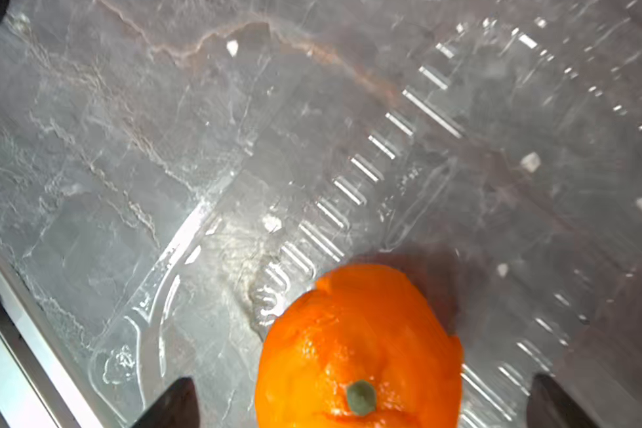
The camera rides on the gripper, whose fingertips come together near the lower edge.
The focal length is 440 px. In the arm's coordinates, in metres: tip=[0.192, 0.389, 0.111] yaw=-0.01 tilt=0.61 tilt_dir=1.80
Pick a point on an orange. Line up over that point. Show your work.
Orange: at (357, 392)
Where the gripper would land: (379, 358)
Error right in the image: about -0.006 m
Error up in the image: about -0.008 m
Image right, in the arm's axes = (cos(yaw), sin(yaw)) = (cos(-0.01), sin(-0.01)) = (1.000, -0.010)
Image up, in the arm's axes = (-sin(yaw), cos(yaw)) = (0.010, 1.000)
Move = error right * image right + error up * image up = -0.006 * (1.000, -0.010) + (-0.008) * (0.010, 1.000) = (-0.006, -0.008) m
Goal = tip + move = (0.192, 0.389) + (-0.006, -0.008) = (0.186, 0.381) m
Distance to move = sqrt((-0.006)^2 + (-0.008)^2) = 0.010 m
Lined up before moving (within 0.02 m)? 0.010 < 0.02, so yes
